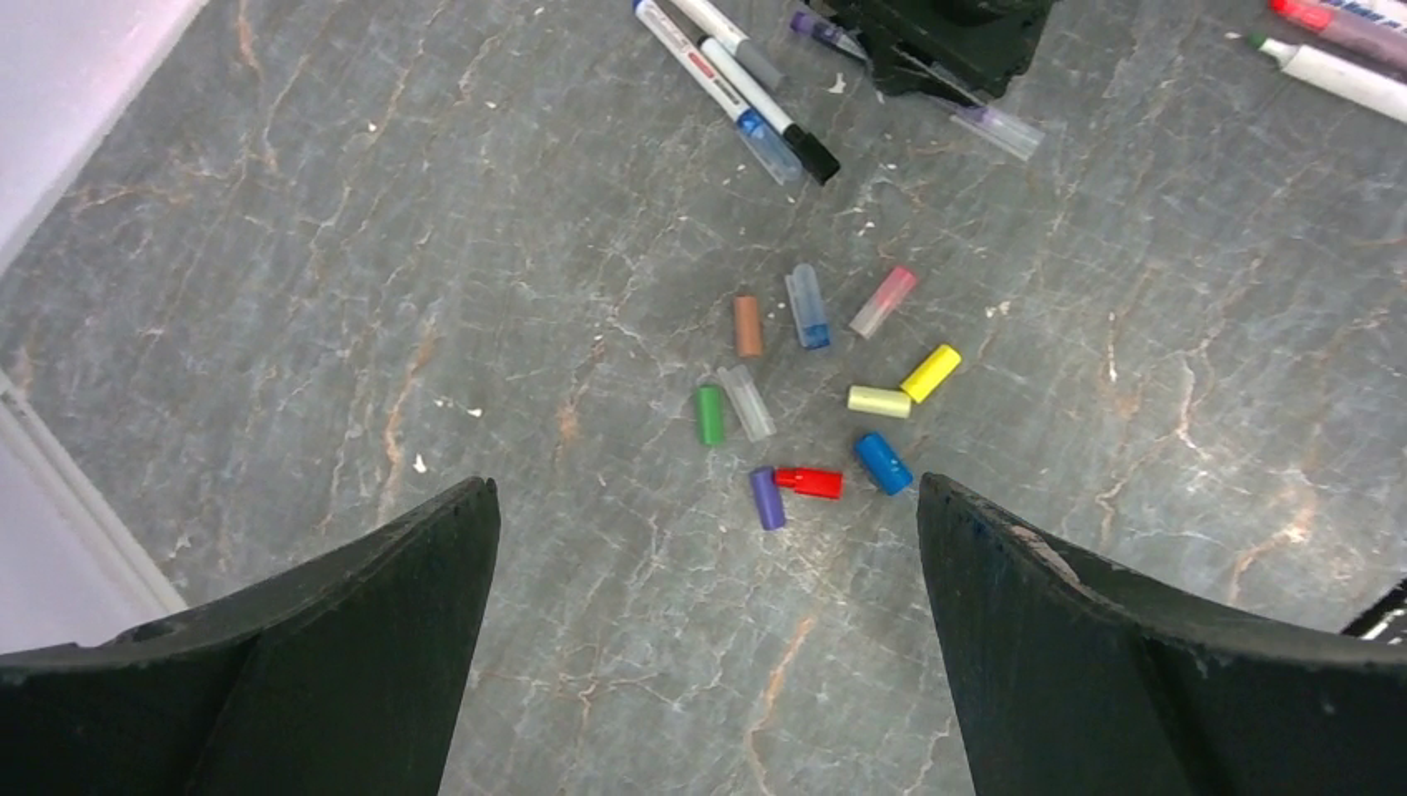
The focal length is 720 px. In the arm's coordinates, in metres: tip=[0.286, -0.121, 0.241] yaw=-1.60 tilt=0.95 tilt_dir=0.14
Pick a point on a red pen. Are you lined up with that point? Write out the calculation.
Red pen: at (808, 481)
Where the gripper would land if it went straight down: (814, 456)
Error right in the image ≈ -0.002 m
Error up in the image ≈ -0.013 m
Image right, in the arm's axes = (cos(yaw), sin(yaw)) = (cos(-1.60), sin(-1.60)) = (-0.029, -1.000)
Image up, in the arm's axes = (-sin(yaw), cos(yaw)) = (1.000, -0.029)
Move = error right · image right + error up · image up = -0.002 · (-0.029, -1.000) + (-0.013) · (1.000, -0.029) = (-0.013, 0.002) m
New position = tip + move = (0.286, -0.121) + (-0.013, 0.002) = (0.273, -0.119) m
Distance to move = √((-0.013)² + 0.002²) = 0.013 m
Lined up (within 0.02 m)? 0.013 < 0.02, so yes
